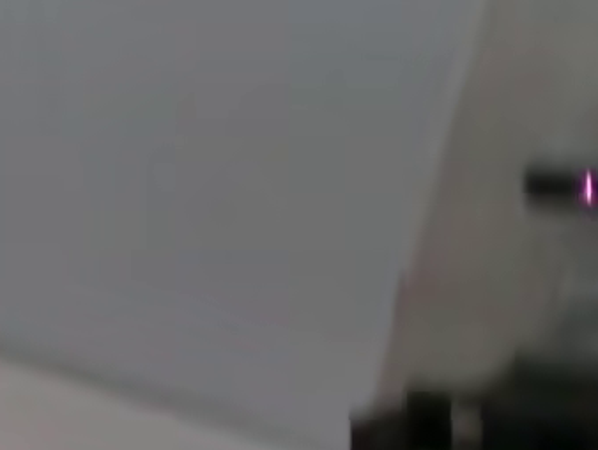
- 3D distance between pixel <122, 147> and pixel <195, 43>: 9 cm
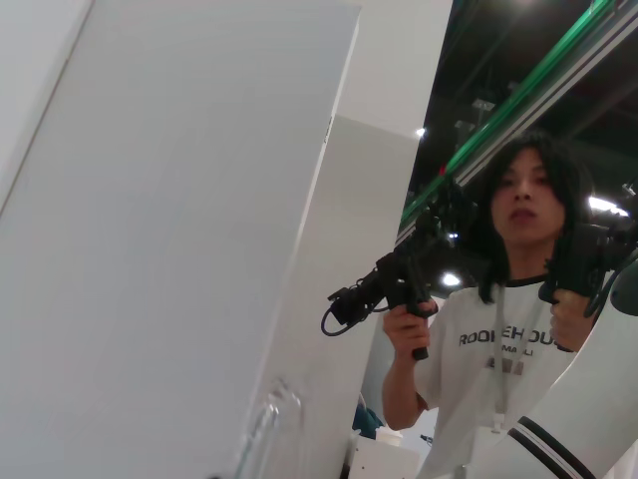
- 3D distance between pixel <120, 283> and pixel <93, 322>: 6 cm
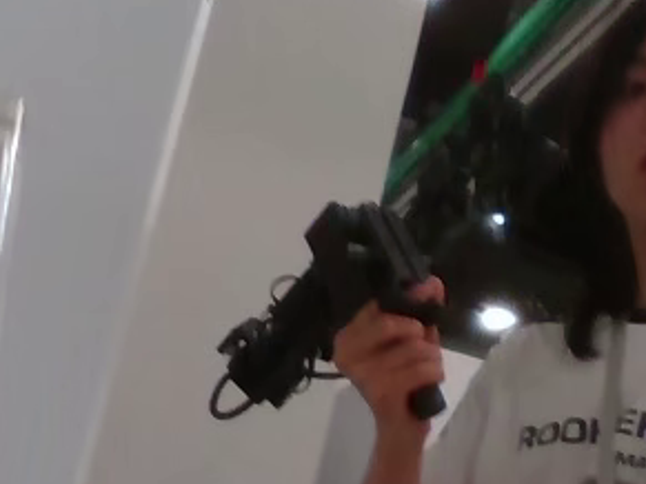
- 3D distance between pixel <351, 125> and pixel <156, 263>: 34 cm
